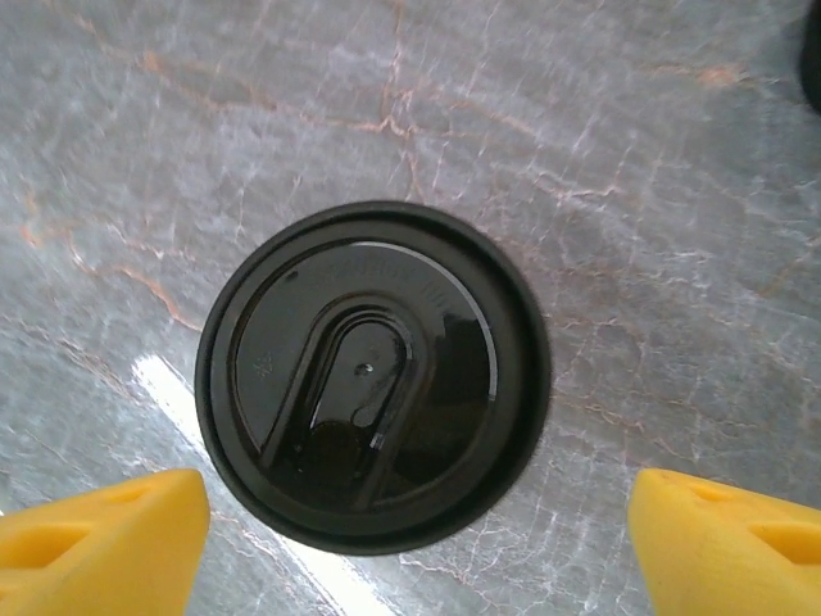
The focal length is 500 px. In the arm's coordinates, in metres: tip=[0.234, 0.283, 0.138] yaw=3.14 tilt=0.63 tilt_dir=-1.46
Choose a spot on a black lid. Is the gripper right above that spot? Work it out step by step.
Black lid: pixel (326, 407)
Going straight down, the gripper lands at: (425, 472)
Error right in the picture ≈ -0.025 m
Error up in the picture ≈ 0.015 m
Picture right, in the arm's axes = (cos(yaw), sin(yaw)) = (cos(3.14), sin(3.14)) = (-1.000, 0.002)
Picture up, in the arm's axes = (-sin(yaw), cos(yaw)) = (-0.002, -1.000)
Move = error right · picture right + error up · picture up = -0.025 · (-1.000, 0.002) + 0.015 · (-0.002, -1.000) = (0.025, -0.015) m
Goal = tip + move = (0.234, 0.283) + (0.025, -0.015) = (0.259, 0.268) m
Distance to move = √(0.025² + (-0.015)²) = 0.029 m
Lined up (within 0.02 m)? 0.029 ≥ 0.02, so no
